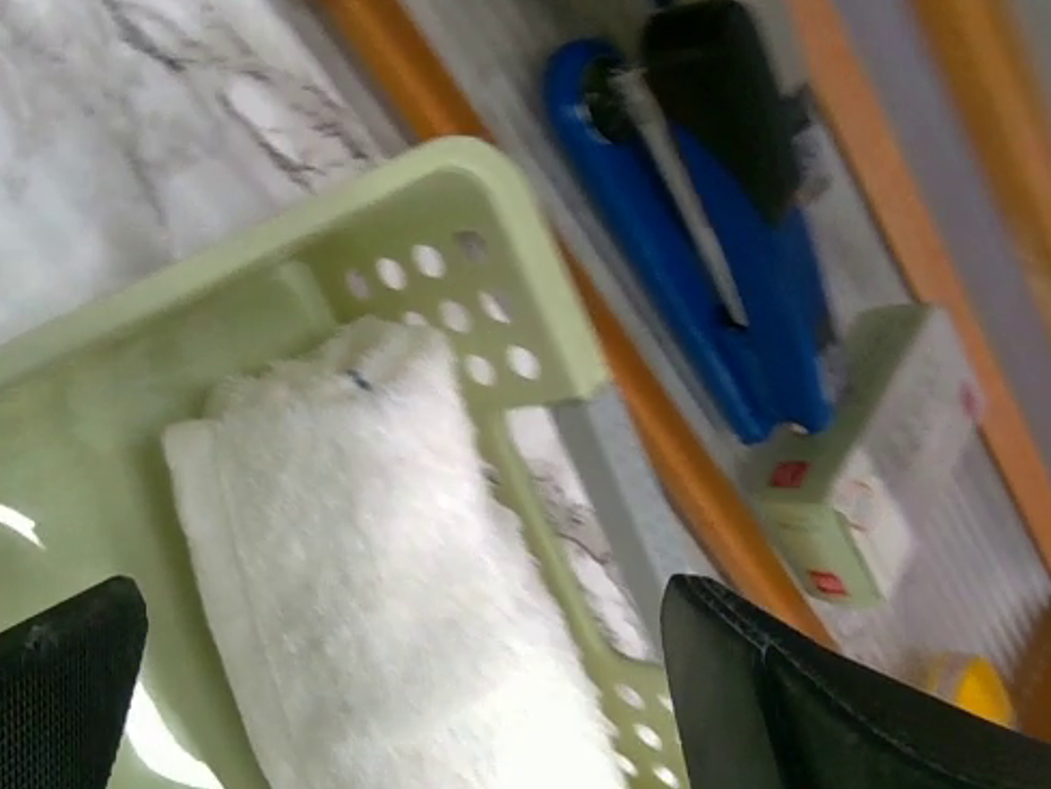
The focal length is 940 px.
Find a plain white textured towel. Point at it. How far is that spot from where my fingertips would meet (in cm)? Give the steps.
Where the fingertips would meet: pixel (401, 596), depth ≈ 14.9 cm
Plain white textured towel: pixel (415, 695), depth ≈ 20.7 cm
Ahead = object depth - fingertip depth = 20.7 - 14.9 = 5.8 cm
Right of the fingertips ≈ 0.0 cm
Down from the fingertips ≈ 2.9 cm
Total distance = √(ahead² + right² + down²) = √(5.8² + 0.0² + 2.9²) = 6.5 cm
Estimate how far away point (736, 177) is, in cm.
27.1
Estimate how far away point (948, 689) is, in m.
0.41
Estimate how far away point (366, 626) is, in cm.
19.9
